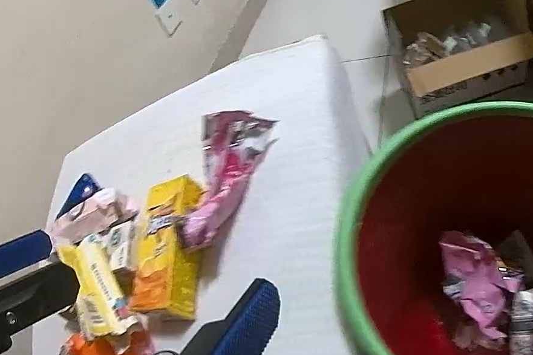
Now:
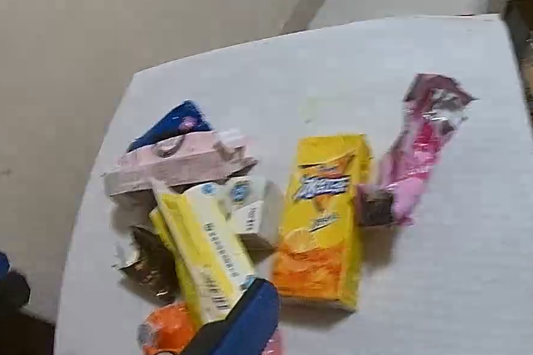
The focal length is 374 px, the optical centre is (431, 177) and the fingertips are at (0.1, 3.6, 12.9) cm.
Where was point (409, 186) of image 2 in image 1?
[206, 210]
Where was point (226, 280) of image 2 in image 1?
[104, 303]
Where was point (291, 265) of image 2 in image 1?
[142, 287]
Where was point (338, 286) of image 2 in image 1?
[166, 298]
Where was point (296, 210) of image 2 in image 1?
[145, 244]
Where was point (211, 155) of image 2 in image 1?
[95, 212]
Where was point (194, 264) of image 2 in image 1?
[82, 294]
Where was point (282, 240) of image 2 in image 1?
[138, 268]
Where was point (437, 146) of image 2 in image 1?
[247, 170]
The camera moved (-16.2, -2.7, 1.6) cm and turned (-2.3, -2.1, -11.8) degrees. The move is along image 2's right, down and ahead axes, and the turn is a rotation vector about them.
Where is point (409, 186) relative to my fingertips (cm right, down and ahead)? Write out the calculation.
Same point in image 1: (206, 210)
Lens distortion: too large to triangulate
Depth ≈ 25.2 cm
Right of the camera = (x - centre x) * depth / focal length = (409 - 431) * 25.2 / 374 = -1.5 cm
Down from the camera = (y - centre y) * depth / focal length = (186 - 177) * 25.2 / 374 = 0.6 cm
Offset = (right, down, depth) - fingertips = (-1.5, 0.6, 25.2) - (0.1, 3.6, 12.9) = (-1.6, -3.0, 12.3) cm
Between the fingers? no
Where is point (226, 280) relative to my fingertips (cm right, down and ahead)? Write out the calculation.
Same point in image 1: (104, 303)
Lens distortion: too large to triangulate
Depth ≈ 22.0 cm
Right of the camera ≈ -13.9 cm
Down from the camera ≈ 7.0 cm
Offset = (right, down, depth) - fingertips = (-13.9, 7.0, 22.0) - (0.1, 3.6, 12.9) = (-14.0, 3.4, 9.1) cm
Between the fingers? no
